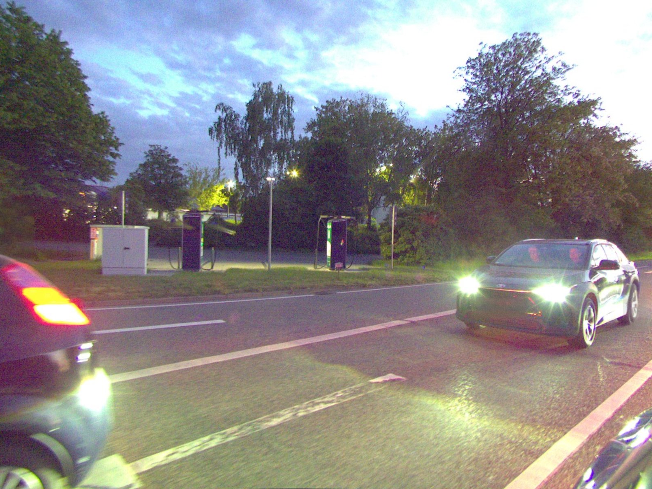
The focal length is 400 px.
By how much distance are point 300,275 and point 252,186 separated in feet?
65.7

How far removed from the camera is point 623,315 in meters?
7.40

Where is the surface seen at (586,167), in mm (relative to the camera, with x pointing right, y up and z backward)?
(22519, 6429, -36648)

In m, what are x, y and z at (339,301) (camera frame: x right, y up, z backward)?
(0.32, -1.36, -10.11)

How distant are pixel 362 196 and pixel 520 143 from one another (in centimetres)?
1303

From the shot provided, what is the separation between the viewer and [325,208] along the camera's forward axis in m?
34.7

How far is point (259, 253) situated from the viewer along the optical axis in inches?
1238

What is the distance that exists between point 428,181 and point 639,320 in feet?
154

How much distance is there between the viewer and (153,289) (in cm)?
1038

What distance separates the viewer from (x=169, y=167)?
4442cm

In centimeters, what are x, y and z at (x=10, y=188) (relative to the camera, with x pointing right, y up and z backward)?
(-1358, 234, -1650)

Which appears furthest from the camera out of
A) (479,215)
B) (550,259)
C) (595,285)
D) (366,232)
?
(366,232)

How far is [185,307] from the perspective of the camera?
8676 mm

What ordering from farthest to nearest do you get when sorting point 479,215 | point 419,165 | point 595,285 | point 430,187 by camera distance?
point 419,165, point 430,187, point 479,215, point 595,285

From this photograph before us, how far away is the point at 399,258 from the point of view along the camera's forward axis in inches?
910

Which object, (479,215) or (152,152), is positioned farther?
(152,152)

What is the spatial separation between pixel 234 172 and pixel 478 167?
20.0 meters

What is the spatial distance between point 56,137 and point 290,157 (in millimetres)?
17366

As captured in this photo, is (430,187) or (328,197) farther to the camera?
(430,187)

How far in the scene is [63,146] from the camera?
18264mm

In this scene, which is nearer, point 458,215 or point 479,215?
point 479,215

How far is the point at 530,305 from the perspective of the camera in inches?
236

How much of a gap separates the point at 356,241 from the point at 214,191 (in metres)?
38.9
